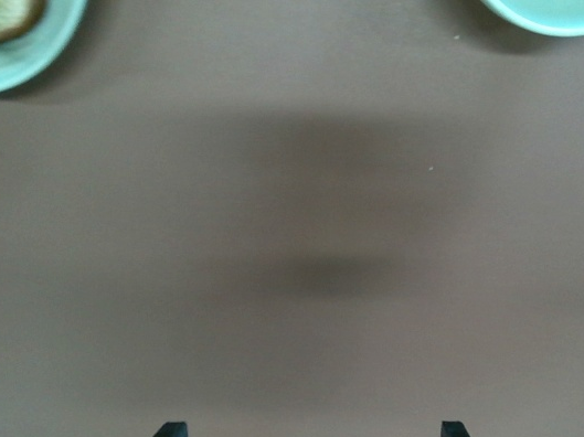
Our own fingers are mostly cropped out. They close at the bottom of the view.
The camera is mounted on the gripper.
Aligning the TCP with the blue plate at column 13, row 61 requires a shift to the left.
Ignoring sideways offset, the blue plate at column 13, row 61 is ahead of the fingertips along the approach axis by 10.8 cm.
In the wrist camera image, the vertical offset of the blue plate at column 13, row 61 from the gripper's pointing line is 17.9 cm up.
